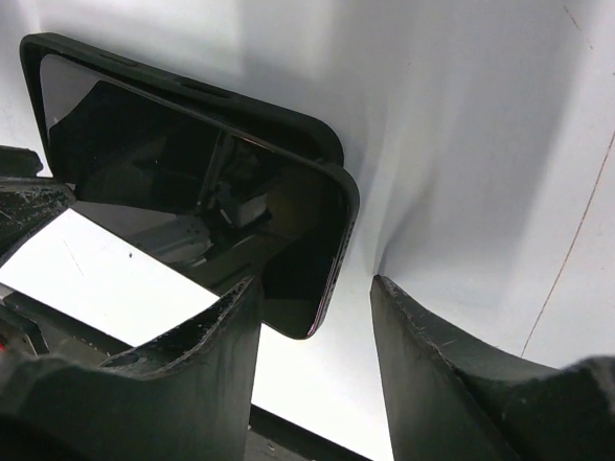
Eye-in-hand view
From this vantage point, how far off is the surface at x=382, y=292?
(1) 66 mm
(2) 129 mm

2

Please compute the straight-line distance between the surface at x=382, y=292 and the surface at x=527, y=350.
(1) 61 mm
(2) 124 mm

1

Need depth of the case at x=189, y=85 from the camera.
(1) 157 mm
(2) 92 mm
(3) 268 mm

1

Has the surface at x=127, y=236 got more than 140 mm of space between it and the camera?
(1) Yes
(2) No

1

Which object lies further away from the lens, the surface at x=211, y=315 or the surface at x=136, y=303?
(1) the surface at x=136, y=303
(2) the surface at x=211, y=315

1

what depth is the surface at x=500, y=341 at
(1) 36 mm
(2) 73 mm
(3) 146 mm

3

